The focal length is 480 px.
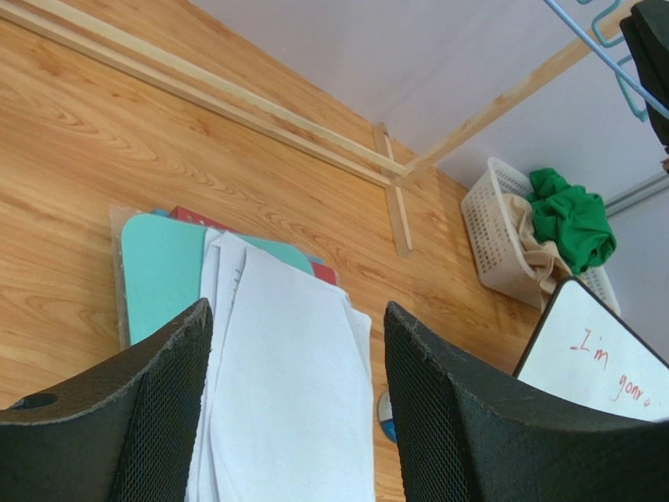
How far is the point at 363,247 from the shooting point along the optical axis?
0.709 meters

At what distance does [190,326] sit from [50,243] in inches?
14.37

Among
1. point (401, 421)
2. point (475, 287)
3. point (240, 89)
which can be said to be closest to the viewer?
point (401, 421)

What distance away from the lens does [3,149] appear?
41.9 centimetres

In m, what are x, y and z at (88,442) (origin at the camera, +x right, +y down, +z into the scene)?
(-0.032, 0.025, 0.060)

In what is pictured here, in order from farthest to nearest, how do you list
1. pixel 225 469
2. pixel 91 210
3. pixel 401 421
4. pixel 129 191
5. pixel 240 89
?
pixel 240 89
pixel 129 191
pixel 91 210
pixel 225 469
pixel 401 421

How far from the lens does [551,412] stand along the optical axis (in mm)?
72

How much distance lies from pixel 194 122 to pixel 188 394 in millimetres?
543

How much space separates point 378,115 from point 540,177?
0.349 meters

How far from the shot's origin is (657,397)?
2.320 ft

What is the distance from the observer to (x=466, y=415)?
7.7 cm

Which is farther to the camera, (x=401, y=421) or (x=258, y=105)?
(x=258, y=105)

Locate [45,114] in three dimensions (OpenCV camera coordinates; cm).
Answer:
(-29.4, -13.9, 46.4)

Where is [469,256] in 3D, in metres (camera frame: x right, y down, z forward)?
(0.246, 0.011, 0.902)

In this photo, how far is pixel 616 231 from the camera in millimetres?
1058

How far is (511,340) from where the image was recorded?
859 mm

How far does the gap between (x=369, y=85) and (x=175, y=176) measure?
43.5 cm

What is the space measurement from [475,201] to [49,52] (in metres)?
0.734

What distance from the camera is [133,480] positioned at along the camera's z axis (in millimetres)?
76

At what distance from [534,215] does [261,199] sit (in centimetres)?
53.7

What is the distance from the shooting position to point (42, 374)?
14.11 inches

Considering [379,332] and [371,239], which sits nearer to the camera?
[379,332]
